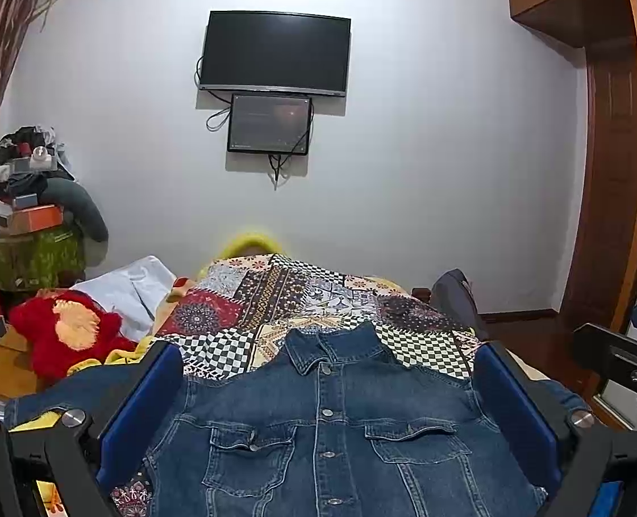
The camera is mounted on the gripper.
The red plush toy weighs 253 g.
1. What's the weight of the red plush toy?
The red plush toy weighs 253 g.
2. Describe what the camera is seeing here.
A gripper faces a bed with a denim jacket laid on a patchwork cover, with a red plush toy to the left and a TV on the wall behind.
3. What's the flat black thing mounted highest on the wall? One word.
Television
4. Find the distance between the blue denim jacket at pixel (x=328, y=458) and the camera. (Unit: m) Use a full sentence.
The camera is separated from the blue denim jacket at pixel (x=328, y=458) by 0.39 meters.
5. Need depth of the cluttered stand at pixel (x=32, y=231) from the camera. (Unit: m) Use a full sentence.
From the viewpoint of this photo, the cluttered stand at pixel (x=32, y=231) is 1.15 meters away.
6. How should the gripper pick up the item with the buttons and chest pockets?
Pinch the collar, lift slowly
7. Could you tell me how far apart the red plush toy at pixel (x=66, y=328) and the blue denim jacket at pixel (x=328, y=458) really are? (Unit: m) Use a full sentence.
Measured point to point, the red plush toy at pixel (x=66, y=328) and the blue denim jacket at pixel (x=328, y=458) are 0.61 meters apart.
